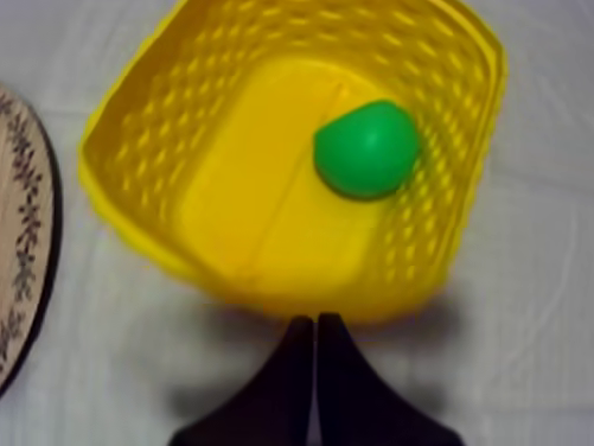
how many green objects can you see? just one
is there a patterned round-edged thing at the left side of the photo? yes, part of one with a dark leafy pattern shows at the left edge.
depth of the surface at (23, 192)
Roughly is fine. Spell it out. Twenty-nine centimetres
What distance separates the surface at (2, 354) from the camera? Roughly is fine. Spell it out. Twenty-five centimetres
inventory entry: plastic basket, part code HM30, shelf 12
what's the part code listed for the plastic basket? HM30
Tell me the distance between the camera and the yellow basket at (135, 120). Roughly is fine. Spell it out. Twenty-four centimetres
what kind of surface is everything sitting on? a pale, whitish cloth-like surface
